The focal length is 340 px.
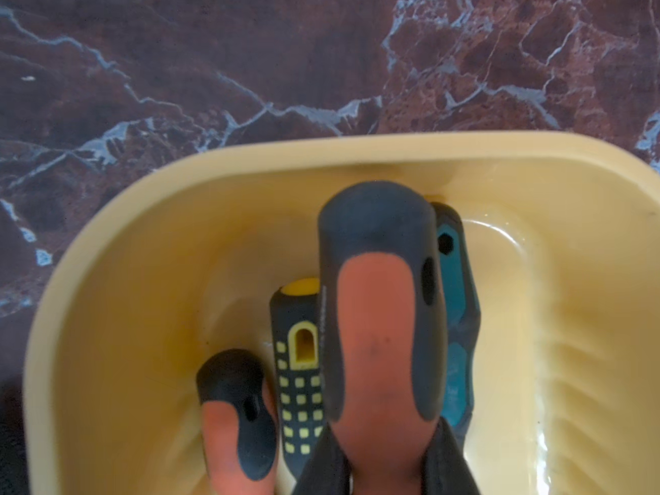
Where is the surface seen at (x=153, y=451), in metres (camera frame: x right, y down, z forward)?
(-0.049, 0.055, 0.109)

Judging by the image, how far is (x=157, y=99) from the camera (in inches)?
5.67

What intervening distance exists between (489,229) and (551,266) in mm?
31

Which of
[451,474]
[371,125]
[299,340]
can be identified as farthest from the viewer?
[371,125]

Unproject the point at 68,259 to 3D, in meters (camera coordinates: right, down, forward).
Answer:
(-0.053, 0.002, 0.080)

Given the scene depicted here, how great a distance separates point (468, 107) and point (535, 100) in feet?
0.099

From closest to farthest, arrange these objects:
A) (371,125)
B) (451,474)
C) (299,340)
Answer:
(451,474) → (299,340) → (371,125)

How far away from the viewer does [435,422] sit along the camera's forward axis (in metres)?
0.069

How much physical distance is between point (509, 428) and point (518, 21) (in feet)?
0.538

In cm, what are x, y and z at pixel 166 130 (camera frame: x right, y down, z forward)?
(-6.2, -4.3, 14.4)

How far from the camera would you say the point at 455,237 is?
0.109 m

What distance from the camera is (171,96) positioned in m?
0.143

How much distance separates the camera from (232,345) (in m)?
0.140

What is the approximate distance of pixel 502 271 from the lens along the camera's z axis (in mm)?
134

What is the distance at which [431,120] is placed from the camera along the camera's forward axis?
13.7 cm

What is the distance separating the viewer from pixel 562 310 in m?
0.130

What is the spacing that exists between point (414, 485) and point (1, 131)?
0.593 ft

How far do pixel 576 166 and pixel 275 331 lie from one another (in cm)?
9.8

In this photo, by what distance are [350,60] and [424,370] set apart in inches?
4.71

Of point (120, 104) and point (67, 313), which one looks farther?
point (120, 104)

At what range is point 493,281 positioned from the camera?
0.135m

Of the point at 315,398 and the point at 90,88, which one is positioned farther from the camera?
the point at 90,88
